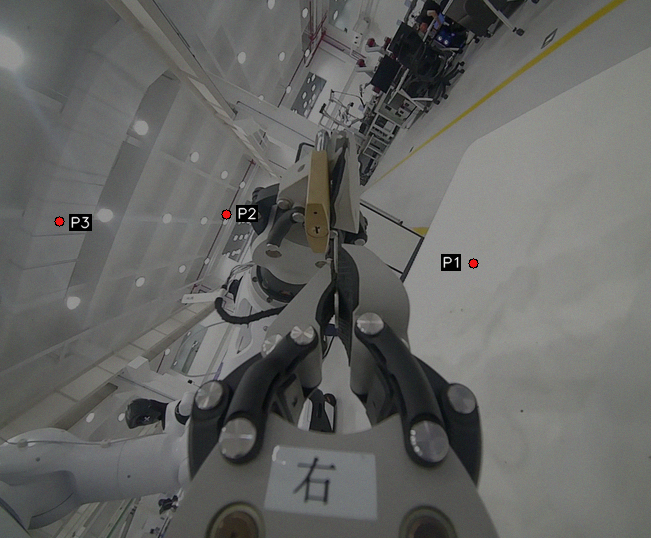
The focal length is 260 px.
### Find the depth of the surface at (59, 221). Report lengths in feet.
9.3ft.

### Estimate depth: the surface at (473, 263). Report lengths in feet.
1.3ft.

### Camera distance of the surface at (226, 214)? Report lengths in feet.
21.6ft.

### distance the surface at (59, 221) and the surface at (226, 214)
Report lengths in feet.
12.8ft.

